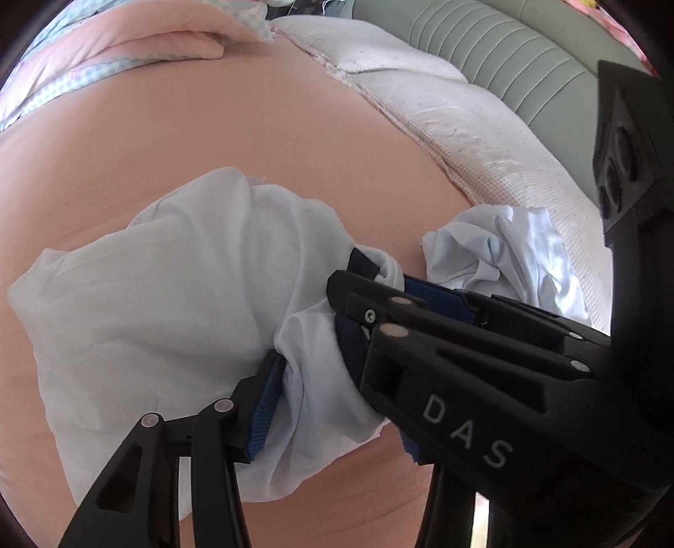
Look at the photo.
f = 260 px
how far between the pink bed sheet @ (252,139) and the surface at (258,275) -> 206 millimetres
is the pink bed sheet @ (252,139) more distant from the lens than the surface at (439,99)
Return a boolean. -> false
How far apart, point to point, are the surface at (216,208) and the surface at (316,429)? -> 116 millimetres
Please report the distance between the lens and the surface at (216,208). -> 124 millimetres
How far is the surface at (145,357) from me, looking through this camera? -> 97 millimetres
